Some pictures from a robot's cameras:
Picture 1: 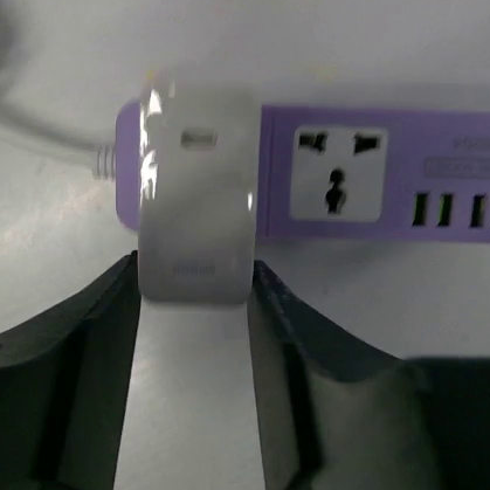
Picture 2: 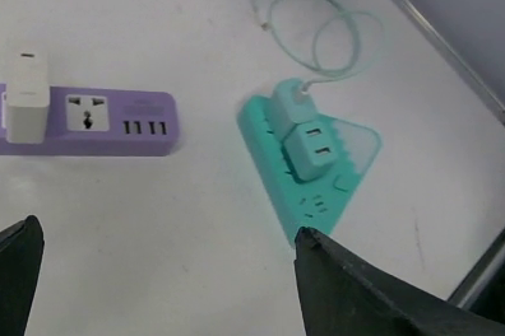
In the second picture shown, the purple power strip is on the left.
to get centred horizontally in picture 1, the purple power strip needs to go left.
